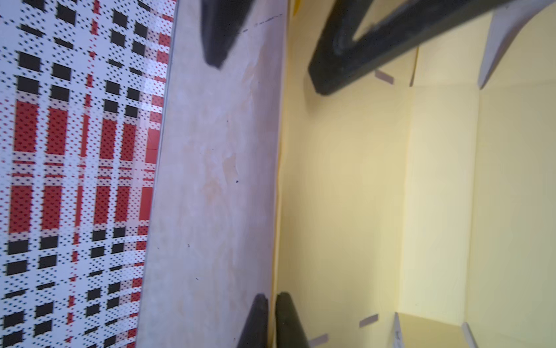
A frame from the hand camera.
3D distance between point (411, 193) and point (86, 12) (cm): 51.2
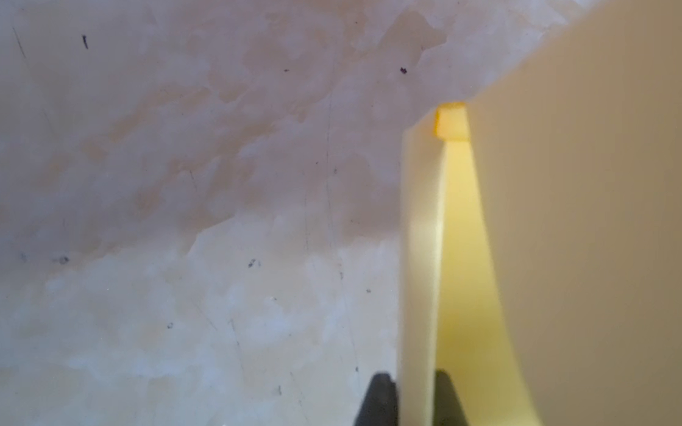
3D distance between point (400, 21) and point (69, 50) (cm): 16.6
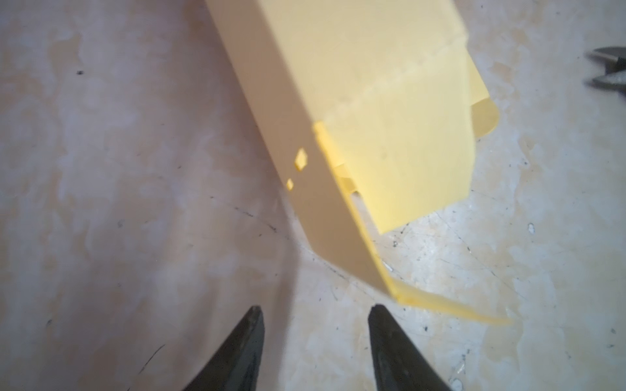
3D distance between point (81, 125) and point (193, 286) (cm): 15.5
